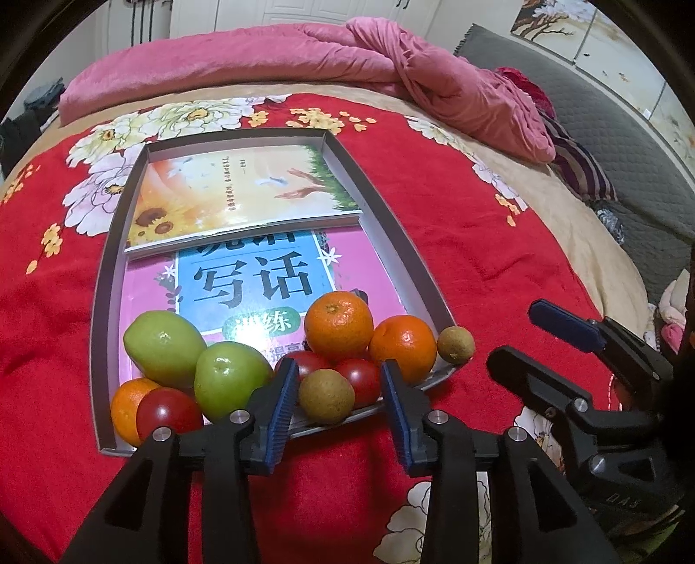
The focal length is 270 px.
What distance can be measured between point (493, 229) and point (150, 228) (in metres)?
0.358

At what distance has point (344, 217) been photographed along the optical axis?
0.222 metres

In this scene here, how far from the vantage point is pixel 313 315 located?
148mm

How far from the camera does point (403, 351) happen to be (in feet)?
0.461

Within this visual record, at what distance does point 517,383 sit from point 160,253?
23.9 centimetres

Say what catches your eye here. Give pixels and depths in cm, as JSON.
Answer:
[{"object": "grey tray", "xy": [382, 211], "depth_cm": 22.3}, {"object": "brown kiwi-like fruit", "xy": [327, 396], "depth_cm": 11.2}]

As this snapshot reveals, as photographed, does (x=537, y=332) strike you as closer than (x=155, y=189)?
No

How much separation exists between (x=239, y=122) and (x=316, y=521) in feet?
1.409

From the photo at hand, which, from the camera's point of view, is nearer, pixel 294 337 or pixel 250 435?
pixel 250 435

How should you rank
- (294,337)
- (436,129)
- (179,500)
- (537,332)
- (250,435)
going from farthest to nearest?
(436,129) > (537,332) > (294,337) > (250,435) > (179,500)

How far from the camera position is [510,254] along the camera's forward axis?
0.880 ft

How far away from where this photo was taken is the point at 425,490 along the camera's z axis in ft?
0.436

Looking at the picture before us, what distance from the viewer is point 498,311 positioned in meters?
0.225

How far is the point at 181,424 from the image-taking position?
84mm

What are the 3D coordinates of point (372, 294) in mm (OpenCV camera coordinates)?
(23, -2, 200)

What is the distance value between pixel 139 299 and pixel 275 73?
595mm

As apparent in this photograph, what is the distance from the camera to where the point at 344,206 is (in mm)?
227

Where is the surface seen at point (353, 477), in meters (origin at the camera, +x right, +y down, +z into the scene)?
(0.007, 0.105, 0.131)
